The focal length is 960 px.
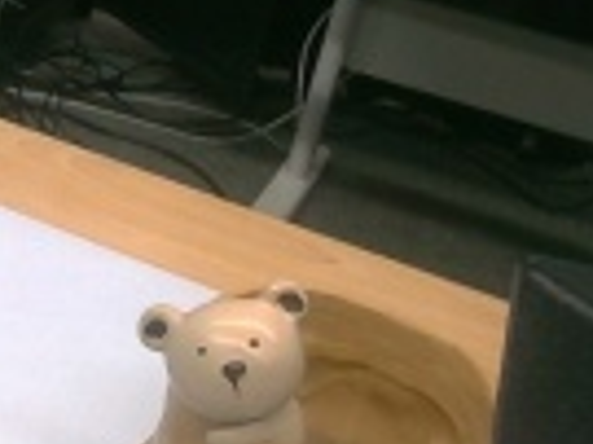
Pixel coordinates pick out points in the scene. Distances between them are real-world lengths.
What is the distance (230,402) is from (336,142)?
5.992ft

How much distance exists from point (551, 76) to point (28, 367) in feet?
4.771

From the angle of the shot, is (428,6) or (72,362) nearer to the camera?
(72,362)

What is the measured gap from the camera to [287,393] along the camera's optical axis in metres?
0.193

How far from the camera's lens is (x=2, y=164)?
1.434 feet

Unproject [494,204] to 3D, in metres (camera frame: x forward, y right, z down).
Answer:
(1.943, 0.360, -0.032)

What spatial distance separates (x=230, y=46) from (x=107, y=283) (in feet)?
5.030

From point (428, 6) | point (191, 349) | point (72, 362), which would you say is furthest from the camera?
point (428, 6)

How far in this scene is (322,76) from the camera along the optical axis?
5.524 ft

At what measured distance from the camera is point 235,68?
185.5cm

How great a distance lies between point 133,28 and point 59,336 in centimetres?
177.0

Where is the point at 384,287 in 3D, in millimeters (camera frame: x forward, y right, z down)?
(435, 36, 29)

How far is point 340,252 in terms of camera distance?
449 mm

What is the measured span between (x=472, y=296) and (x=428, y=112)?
1718 millimetres

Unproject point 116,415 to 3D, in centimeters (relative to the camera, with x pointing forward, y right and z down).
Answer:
(29.8, -5.7, 6.2)

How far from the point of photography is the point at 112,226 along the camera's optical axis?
418mm

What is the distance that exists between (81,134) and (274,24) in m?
0.411

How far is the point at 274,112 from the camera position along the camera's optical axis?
1900mm

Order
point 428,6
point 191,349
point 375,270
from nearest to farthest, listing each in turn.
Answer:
point 191,349, point 375,270, point 428,6

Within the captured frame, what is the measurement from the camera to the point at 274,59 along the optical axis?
1.814 metres

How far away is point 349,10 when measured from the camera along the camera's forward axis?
5.332 ft

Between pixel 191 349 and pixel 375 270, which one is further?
pixel 375 270

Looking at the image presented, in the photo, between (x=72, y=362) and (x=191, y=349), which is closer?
(x=191, y=349)
